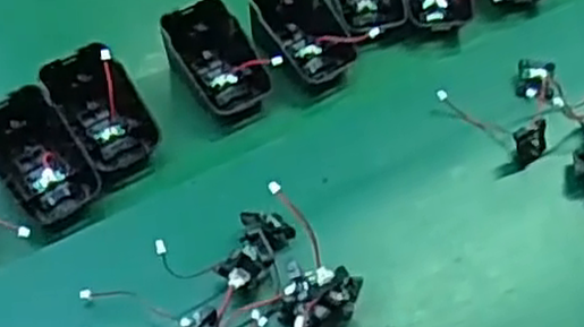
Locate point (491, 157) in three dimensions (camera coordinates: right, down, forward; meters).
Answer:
(0.113, -0.003, 0.480)

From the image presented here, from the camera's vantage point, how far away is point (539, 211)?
45.6 centimetres

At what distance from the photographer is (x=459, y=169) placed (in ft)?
1.54

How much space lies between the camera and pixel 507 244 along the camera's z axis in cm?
43.7

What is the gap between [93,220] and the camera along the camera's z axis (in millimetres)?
443

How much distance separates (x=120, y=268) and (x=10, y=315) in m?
0.06

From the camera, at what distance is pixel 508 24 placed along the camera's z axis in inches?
22.44

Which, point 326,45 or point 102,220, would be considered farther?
point 326,45

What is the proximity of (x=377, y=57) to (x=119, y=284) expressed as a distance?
221mm

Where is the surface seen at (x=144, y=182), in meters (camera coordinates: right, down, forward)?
(-0.080, 0.010, 0.459)

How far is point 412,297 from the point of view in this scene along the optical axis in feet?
1.37

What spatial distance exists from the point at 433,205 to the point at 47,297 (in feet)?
0.67

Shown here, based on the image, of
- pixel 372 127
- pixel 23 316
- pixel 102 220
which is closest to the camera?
pixel 23 316

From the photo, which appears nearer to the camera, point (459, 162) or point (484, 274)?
point (484, 274)

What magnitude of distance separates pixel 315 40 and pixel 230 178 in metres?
0.11

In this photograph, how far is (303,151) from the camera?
1.556ft

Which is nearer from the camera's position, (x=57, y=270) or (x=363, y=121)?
(x=57, y=270)

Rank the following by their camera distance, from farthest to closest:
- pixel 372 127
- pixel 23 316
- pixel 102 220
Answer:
pixel 372 127
pixel 102 220
pixel 23 316

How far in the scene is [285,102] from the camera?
1.659 ft

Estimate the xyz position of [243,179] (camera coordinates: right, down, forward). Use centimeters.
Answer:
(-2.6, 0.9, 45.9)

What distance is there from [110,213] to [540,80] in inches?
10.05

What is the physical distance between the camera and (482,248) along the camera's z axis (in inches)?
17.15

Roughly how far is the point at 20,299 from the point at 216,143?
0.14 metres
